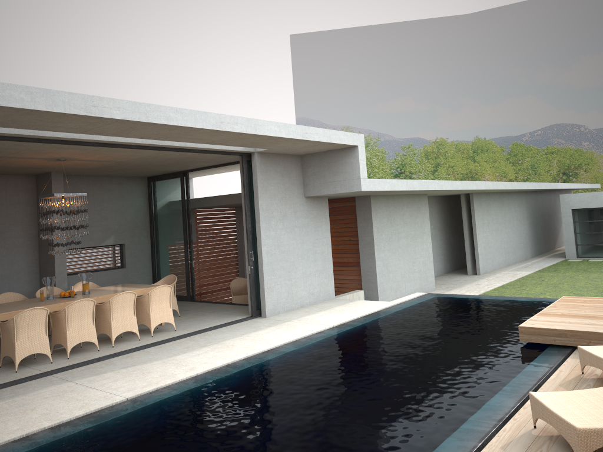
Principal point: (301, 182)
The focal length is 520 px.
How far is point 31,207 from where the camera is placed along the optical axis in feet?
38.0

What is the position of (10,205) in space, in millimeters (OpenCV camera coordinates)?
(-6292, 506, 11266)

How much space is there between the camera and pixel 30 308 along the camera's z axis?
7.43 m

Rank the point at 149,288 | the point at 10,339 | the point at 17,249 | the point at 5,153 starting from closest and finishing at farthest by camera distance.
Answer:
the point at 10,339 < the point at 5,153 < the point at 149,288 < the point at 17,249

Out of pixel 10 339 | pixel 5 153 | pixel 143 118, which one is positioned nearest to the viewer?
pixel 143 118

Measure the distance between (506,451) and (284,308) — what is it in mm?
6834

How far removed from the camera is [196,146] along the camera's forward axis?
9199 mm

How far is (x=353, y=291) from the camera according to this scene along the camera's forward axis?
12.9m

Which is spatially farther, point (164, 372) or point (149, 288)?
point (149, 288)

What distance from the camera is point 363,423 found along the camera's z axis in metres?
4.76

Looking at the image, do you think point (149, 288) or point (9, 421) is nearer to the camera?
point (9, 421)

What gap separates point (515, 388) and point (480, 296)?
570 centimetres

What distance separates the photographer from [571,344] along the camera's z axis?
661cm

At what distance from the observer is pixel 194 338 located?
880cm

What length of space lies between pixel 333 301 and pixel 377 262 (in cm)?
239

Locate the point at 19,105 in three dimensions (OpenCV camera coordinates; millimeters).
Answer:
(-2980, -816, 5492)

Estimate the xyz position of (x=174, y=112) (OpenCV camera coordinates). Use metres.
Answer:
(-1.72, -0.94, 7.05)

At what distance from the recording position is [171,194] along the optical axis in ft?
43.8

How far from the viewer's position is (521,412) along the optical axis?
15.6 ft

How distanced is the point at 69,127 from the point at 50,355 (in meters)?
3.46

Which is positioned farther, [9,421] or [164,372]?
[164,372]

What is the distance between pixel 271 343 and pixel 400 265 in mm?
7112

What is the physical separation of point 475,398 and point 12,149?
733 centimetres
